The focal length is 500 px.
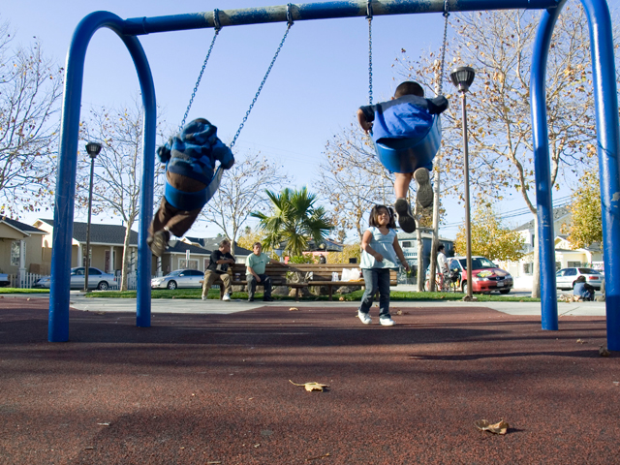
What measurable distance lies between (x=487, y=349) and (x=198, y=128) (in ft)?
11.3

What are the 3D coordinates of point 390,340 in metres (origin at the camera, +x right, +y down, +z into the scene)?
(0.86, 1.15, 5.25)

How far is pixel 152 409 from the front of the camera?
2.74m

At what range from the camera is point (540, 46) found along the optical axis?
5.70 metres

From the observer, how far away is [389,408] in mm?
2777

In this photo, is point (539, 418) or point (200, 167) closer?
point (539, 418)

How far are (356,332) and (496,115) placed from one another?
11488 mm

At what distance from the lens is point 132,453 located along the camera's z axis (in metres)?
2.10

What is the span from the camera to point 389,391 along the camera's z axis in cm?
314

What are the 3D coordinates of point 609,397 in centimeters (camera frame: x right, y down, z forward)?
(179, 99, 296)

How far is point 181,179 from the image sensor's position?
4594 mm

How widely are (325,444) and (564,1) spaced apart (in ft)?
17.5

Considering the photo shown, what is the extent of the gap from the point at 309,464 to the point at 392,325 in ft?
15.5

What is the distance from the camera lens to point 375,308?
1043cm

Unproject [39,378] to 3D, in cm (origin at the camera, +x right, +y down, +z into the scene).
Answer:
(-189, 102, 345)

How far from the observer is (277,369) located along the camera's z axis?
3812mm

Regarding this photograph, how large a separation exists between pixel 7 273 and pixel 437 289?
1069 inches

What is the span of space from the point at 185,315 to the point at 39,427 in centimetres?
582

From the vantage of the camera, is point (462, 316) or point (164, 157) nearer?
point (164, 157)

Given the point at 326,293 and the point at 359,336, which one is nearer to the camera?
the point at 359,336

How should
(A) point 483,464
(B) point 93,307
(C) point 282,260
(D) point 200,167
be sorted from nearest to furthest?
(A) point 483,464
(D) point 200,167
(B) point 93,307
(C) point 282,260

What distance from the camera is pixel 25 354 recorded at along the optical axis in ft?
14.2

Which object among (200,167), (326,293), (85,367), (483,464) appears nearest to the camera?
(483,464)
